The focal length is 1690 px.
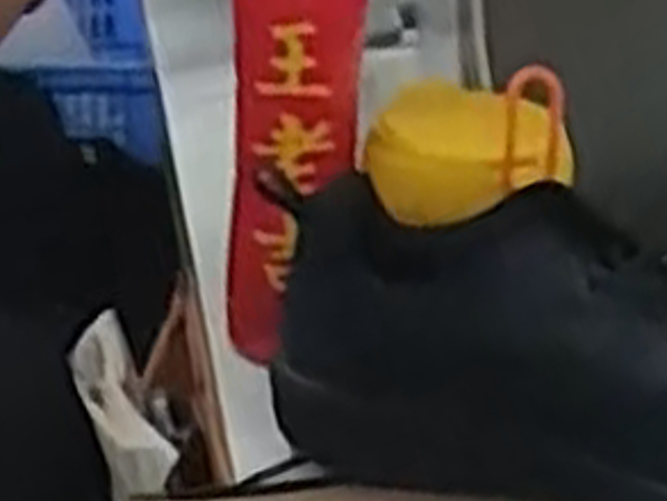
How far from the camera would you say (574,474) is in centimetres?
69.1

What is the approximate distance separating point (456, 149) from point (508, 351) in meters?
0.120

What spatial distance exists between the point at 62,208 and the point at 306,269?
1.535ft

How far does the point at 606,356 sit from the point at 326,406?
0.118 metres

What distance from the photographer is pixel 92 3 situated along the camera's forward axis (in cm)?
201.4

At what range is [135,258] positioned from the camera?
123.7 centimetres

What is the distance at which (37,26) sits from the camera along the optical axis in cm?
209.7

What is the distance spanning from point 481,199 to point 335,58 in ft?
0.294

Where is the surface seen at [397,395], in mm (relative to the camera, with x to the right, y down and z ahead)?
(26, 60, 695)

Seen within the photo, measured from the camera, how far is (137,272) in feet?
4.091

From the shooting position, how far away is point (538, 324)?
671 mm

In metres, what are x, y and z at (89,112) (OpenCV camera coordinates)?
(-0.241, -0.136, 1.687)

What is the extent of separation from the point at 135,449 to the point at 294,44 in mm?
192

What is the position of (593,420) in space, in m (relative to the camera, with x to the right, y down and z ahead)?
(0.105, 0.069, 0.683)

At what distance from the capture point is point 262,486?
708 mm

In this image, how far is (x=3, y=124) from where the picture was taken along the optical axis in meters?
1.084

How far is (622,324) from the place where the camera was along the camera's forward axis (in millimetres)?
672
